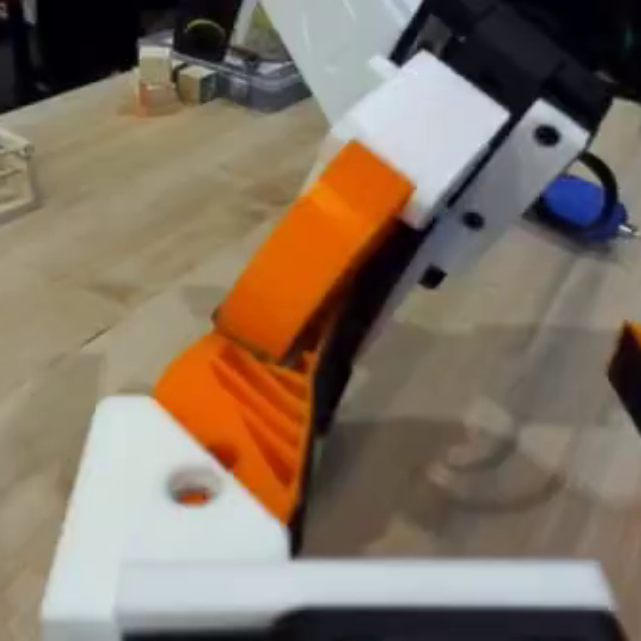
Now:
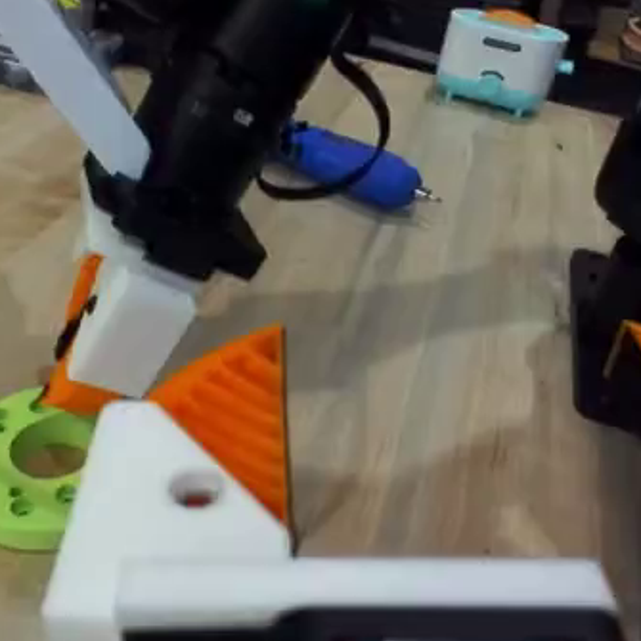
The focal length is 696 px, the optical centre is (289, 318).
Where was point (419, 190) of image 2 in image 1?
[624, 226]
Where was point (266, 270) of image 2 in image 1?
[452, 289]
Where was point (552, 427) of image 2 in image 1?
out of view
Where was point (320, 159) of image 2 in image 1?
hidden
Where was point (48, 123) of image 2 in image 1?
[261, 135]
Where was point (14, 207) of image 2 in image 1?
[225, 209]
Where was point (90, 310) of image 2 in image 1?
hidden
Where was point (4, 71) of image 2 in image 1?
[228, 86]
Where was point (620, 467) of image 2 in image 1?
out of view
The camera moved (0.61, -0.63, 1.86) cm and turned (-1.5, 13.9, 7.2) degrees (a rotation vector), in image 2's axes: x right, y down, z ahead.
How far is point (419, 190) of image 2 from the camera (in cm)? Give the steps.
Same point in image 1: (624, 226)
Lens distortion: small
With the camera's turn undone = (624, 226) rotated by (1.5, -13.9, -7.2) degrees = (422, 187)
Shift in x = 422 − 419 = 3 px, too small to triangulate
Estimated depth ≈ 61.1 cm
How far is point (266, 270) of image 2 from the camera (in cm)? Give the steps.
Same point in image 1: (452, 289)
Lens distortion: small
With the camera's turn undone = (452, 289) rotated by (1.5, -13.9, -7.2) degrees = (275, 262)
Shift in x = 275 − 266 = 9 px, too small to triangulate
Estimated depth ≈ 50.0 cm
